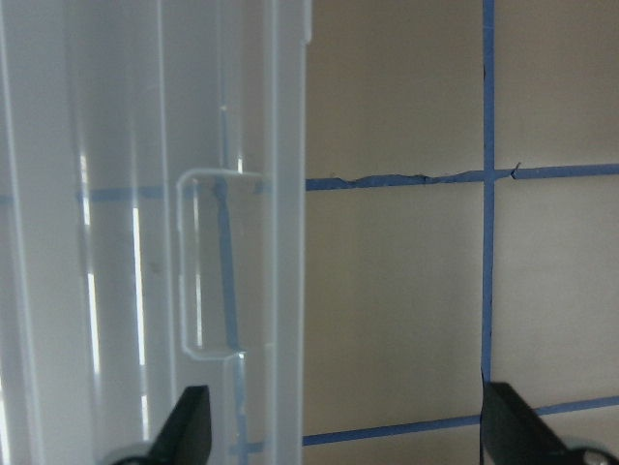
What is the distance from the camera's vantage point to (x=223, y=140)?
37.3 cm

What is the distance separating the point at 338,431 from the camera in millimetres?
427

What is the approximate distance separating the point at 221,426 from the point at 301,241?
0.609 feet

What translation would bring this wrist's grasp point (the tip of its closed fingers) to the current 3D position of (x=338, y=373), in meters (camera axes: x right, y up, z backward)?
(0.011, -0.074, -0.258)

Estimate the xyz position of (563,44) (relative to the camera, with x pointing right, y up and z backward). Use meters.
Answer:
(0.223, 0.167, -0.401)

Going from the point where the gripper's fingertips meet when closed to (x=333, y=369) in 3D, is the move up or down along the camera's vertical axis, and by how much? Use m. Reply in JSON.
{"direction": "down", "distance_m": 0.070}

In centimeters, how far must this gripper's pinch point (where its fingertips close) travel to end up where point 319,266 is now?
24.2

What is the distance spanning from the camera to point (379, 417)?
1.411 feet

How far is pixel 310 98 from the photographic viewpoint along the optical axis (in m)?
0.378

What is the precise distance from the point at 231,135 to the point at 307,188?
7.8cm

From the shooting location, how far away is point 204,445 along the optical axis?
0.447 ft

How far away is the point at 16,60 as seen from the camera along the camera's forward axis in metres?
0.341

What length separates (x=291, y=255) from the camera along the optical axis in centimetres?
39.5

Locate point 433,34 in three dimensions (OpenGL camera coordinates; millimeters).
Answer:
(102, 167, -383)

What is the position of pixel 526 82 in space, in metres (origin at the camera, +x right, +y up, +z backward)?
(0.190, 0.132, -0.402)

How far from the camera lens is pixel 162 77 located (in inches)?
14.12

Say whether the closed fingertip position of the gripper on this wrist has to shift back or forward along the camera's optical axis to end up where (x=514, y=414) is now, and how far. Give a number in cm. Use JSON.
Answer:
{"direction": "back", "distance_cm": 3.6}

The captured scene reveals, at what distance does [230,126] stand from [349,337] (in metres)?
0.216

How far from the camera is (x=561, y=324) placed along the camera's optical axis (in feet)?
1.454

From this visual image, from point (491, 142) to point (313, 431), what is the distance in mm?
315

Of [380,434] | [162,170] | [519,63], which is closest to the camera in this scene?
[162,170]

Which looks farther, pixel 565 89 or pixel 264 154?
pixel 565 89

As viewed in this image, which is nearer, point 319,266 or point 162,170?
point 162,170

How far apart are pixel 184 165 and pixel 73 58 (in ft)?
0.379

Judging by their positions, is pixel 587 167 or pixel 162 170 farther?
pixel 587 167

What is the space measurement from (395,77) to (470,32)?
0.253 ft

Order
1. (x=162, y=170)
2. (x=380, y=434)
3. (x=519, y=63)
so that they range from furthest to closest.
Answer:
(x=380, y=434) > (x=519, y=63) > (x=162, y=170)
